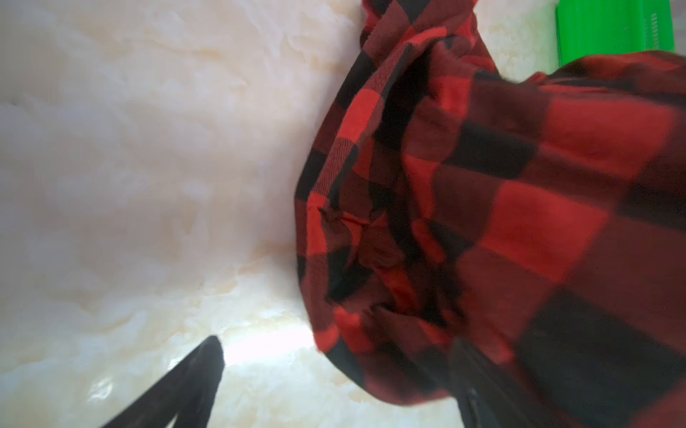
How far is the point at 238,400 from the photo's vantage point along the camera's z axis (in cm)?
16.3

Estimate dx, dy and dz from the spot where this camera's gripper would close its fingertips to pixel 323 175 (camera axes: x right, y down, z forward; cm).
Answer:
(-0.6, -7.3, 5.6)

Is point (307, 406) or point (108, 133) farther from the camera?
point (307, 406)

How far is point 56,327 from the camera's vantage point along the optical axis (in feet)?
0.400

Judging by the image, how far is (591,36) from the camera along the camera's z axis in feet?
1.271

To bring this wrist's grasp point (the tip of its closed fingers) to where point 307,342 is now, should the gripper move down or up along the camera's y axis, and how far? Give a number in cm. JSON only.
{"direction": "down", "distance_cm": 4.4}

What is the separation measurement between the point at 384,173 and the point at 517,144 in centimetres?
9.3

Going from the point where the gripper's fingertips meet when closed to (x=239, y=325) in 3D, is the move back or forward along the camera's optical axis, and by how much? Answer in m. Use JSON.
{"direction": "forward", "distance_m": 0.070}

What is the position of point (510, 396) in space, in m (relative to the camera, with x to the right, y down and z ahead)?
(0.047, 0.045, 0.063)

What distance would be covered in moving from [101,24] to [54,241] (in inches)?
4.49

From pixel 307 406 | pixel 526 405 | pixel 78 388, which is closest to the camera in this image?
pixel 526 405

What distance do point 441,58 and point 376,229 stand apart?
4.85 inches

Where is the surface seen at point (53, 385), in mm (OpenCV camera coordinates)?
(-142, 82, 121)

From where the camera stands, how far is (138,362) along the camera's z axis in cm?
13.7

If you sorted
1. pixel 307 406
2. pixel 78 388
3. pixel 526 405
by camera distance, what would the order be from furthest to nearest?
pixel 307 406 > pixel 78 388 > pixel 526 405

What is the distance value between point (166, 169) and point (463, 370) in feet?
0.584

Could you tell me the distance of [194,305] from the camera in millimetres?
152

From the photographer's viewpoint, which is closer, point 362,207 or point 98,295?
point 98,295

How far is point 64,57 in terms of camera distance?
12.6 cm

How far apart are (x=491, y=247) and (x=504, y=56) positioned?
0.354m

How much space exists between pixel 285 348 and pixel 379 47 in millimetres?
222

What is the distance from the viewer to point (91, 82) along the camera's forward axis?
0.131 metres

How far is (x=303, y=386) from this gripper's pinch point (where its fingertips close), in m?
0.120

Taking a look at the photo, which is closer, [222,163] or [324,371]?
[222,163]

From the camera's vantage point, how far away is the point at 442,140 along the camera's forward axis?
150 mm

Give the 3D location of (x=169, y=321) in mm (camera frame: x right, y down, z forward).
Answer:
(-100, 61, 145)

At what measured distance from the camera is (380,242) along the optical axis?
199 millimetres
